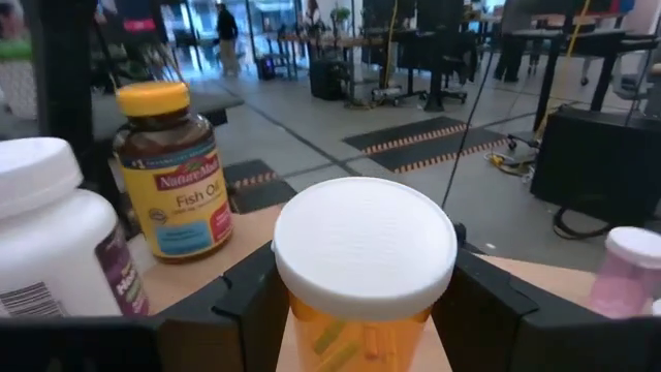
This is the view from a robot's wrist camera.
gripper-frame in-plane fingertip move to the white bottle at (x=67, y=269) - left: 12.1 cm, down: 2.6 cm
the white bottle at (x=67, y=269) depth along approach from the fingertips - 2.3 cm
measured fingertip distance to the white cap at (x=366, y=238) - 2.8 cm
